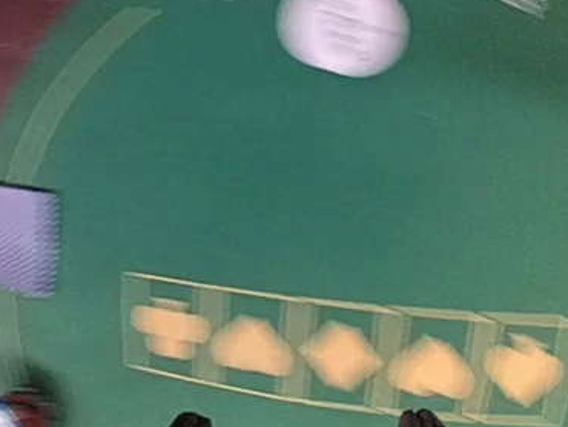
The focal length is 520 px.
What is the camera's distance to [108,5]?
0.269 m

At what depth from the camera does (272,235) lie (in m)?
0.254

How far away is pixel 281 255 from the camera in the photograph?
25.4 centimetres

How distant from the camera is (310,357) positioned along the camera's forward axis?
0.834 ft

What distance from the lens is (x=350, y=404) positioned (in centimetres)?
25.1

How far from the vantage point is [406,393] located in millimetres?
244

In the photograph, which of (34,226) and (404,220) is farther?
(34,226)

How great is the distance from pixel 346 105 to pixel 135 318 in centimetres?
16.0

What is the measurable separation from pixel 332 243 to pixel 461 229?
61 mm

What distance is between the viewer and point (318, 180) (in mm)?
246

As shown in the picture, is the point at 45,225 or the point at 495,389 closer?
the point at 495,389

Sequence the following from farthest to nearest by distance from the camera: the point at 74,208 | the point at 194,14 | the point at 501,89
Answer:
the point at 74,208, the point at 194,14, the point at 501,89

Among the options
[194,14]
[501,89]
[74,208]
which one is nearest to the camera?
[501,89]

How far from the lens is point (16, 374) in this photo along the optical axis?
0.307 metres

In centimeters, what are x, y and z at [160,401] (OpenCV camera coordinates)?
(-7.0, 10.7, 27.8)

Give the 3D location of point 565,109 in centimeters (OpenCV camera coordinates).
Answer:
(13.1, -4.6, 21.4)

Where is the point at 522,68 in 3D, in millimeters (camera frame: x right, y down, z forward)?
(111, -65, 218)

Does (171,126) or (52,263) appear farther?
(52,263)

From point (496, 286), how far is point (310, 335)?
0.092m

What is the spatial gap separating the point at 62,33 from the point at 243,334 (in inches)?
7.92

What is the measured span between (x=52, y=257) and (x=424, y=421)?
0.257 metres

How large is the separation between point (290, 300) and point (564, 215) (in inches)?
5.39

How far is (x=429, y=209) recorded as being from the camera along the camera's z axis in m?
0.234
